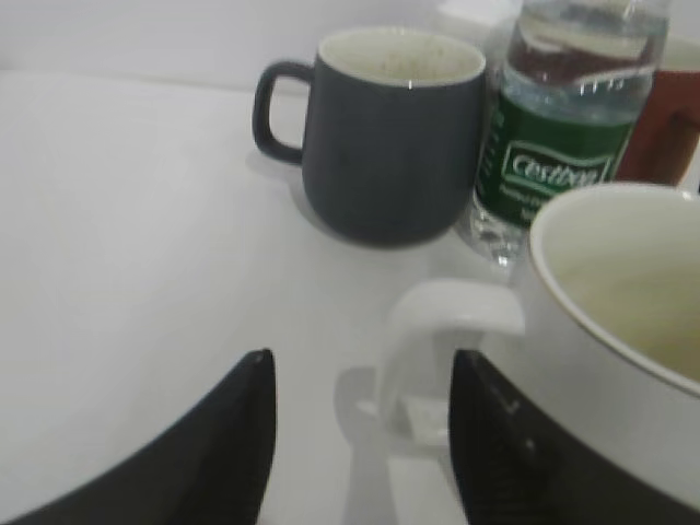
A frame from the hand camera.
1. Before I do anything, I need to know how wide the black mug at <387, 158> is. [m] Round it. Just the number.
0.12
